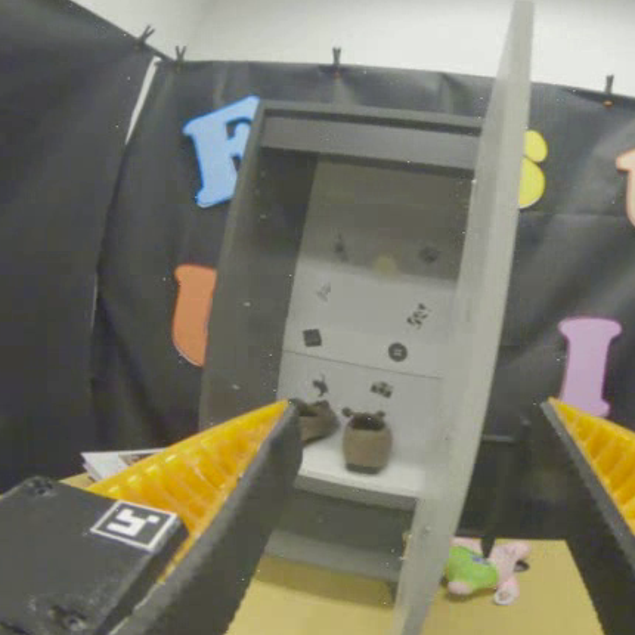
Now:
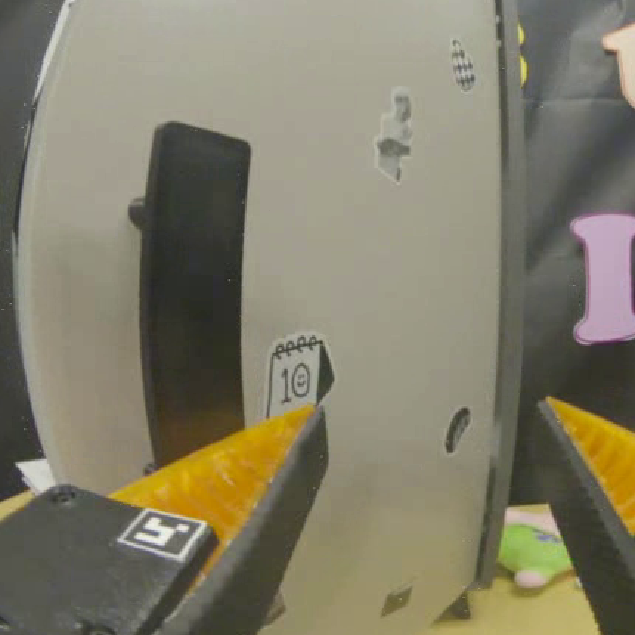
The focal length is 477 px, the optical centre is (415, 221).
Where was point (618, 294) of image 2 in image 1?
[590, 384]
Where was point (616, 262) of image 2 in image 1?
[593, 358]
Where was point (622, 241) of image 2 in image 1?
[602, 341]
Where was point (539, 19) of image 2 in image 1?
[563, 134]
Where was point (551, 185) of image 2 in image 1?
[547, 289]
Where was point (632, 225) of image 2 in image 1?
[613, 328]
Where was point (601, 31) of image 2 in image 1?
[618, 149]
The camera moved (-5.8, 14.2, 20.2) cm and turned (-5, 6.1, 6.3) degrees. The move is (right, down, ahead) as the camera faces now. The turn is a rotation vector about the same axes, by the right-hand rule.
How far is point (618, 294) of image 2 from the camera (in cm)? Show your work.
Same point in image 1: (590, 384)
Lens distortion: too large to triangulate
Estimated depth ≈ 89.3 cm
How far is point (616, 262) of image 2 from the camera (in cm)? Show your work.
Same point in image 1: (593, 358)
Lens distortion: too large to triangulate
Estimated depth ≈ 90.2 cm
